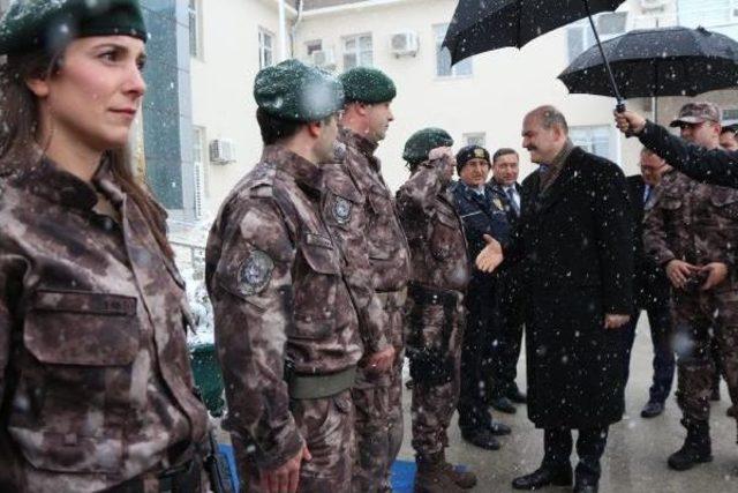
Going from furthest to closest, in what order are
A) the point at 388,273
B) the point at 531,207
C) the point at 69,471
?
the point at 531,207, the point at 388,273, the point at 69,471

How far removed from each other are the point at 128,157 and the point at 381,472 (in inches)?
81.4

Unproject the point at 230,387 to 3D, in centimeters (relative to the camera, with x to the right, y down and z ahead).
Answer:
(-41, 42, 206)

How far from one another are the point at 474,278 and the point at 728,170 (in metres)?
2.19

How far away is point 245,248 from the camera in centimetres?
212

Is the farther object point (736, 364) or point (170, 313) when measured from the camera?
point (736, 364)

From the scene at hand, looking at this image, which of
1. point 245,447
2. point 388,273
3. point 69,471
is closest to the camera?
point 69,471

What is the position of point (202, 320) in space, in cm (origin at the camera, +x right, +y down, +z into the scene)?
(-126, 56, 523)

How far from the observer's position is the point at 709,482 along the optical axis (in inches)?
163

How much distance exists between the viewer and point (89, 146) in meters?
1.52

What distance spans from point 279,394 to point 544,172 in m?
2.66

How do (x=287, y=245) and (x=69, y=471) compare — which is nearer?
(x=69, y=471)

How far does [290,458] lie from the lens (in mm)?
2033

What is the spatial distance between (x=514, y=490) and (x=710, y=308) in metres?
1.74

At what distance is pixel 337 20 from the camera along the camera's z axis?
59.3ft

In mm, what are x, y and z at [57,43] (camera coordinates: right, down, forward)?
(-649, -422, 1435)

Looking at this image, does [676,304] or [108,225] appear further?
[676,304]

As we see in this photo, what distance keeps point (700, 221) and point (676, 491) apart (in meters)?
1.73

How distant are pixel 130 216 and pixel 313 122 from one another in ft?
3.30

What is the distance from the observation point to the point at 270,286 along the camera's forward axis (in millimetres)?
2096

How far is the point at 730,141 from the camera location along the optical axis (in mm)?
5621

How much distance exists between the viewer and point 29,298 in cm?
134

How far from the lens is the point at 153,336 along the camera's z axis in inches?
59.5
